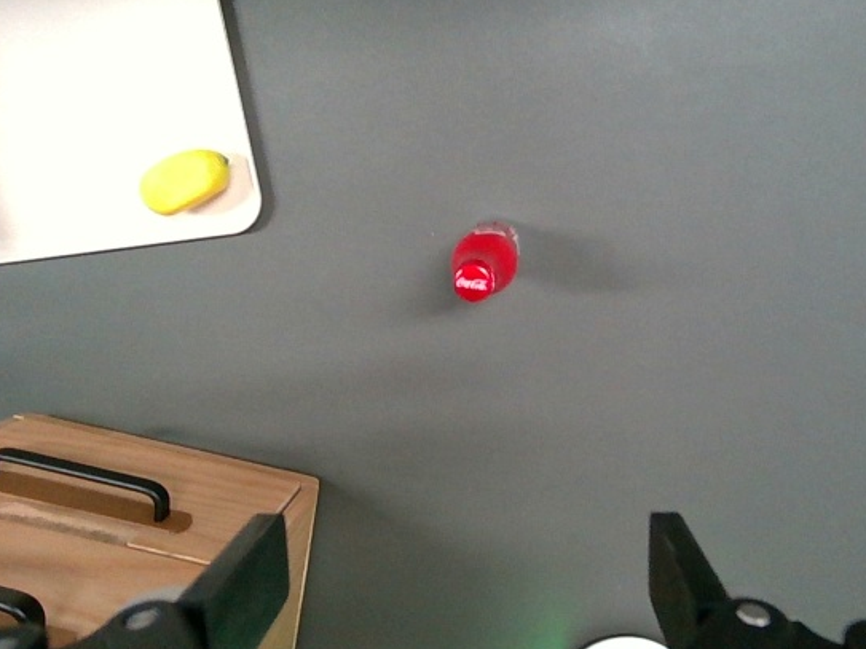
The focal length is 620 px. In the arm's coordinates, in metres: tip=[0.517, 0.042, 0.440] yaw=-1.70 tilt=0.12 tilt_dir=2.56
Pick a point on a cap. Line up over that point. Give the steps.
Cap: at (472, 275)
Going straight down, the gripper lands at: (514, 269)
Error right in the image ≈ -0.025 m
Error up in the image ≈ 0.013 m
Image right, in the arm's axes = (cos(yaw), sin(yaw)) = (cos(-1.70), sin(-1.70)) = (-0.129, -0.992)
Image up, in the arm's axes = (-sin(yaw), cos(yaw)) = (0.992, -0.129)
Move = error right · image right + error up · image up = -0.025 · (-0.129, -0.992) + 0.013 · (0.992, -0.129) = (0.016, 0.023) m
Target = tip + move = (0.517, 0.042) + (0.016, 0.023) = (0.533, 0.065) m
Distance to move = √(0.016² + 0.023²) = 0.028 m
Lined up before the move (within 0.02 m)? 0.028 ≥ 0.02, so no
